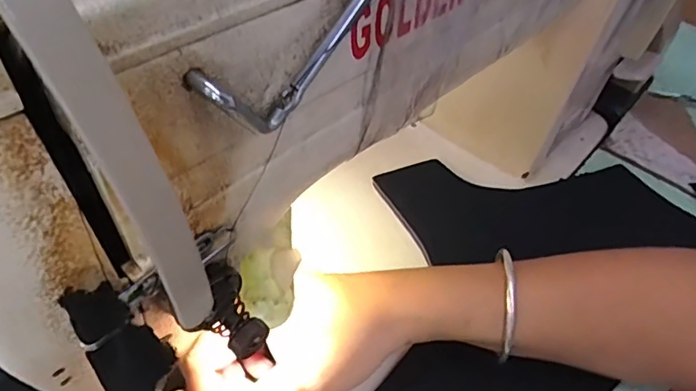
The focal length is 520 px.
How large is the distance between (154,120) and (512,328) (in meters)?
0.20

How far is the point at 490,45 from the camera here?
23.9cm

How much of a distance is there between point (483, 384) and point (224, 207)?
8.38 inches

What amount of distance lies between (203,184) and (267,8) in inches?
2.04

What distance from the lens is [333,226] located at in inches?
14.78

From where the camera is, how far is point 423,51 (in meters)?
0.19

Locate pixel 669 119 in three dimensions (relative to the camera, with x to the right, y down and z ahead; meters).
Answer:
(0.274, -0.065, 0.461)

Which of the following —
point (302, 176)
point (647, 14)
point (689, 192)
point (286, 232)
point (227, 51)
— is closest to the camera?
point (227, 51)

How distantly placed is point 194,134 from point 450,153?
29.9cm

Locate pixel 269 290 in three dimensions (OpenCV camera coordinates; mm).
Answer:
(-30, 36, 198)

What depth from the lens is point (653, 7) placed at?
0.32 meters

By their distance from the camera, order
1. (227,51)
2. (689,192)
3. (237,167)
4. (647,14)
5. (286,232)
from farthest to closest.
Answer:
(689,192) > (647,14) > (286,232) > (237,167) > (227,51)

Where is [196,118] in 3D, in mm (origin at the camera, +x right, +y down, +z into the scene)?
(-39, -20, 133)

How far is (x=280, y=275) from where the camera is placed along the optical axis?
20.1 cm

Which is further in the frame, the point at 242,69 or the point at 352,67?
the point at 352,67

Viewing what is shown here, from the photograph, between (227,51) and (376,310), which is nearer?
(227,51)

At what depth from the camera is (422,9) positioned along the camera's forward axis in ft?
0.59

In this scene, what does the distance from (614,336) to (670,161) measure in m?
0.22

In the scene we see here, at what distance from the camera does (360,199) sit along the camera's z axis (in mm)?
384

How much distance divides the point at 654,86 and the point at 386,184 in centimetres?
29.7

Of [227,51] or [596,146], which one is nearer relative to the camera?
[227,51]

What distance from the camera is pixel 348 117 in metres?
0.18

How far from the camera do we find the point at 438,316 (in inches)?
10.03
